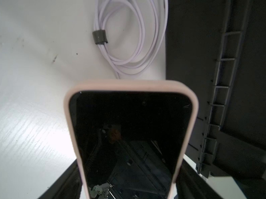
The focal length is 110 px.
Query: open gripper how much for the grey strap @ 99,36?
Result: 0.6 in.
